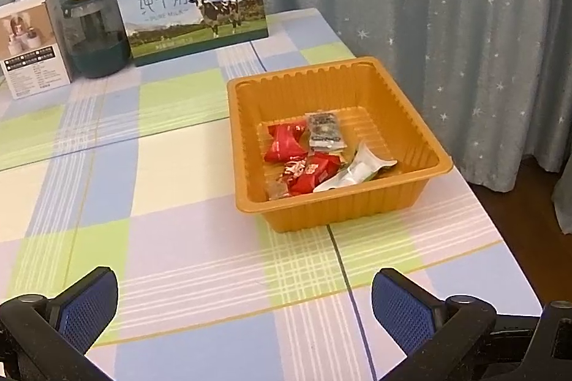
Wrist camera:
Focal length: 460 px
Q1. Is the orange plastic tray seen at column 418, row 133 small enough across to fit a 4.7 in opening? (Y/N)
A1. N.

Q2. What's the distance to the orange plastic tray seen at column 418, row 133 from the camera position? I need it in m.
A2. ~0.473 m.

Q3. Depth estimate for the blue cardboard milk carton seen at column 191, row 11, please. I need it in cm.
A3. ~84.2 cm.

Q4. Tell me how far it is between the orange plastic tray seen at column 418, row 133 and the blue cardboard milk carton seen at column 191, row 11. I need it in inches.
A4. ~21.1 in.

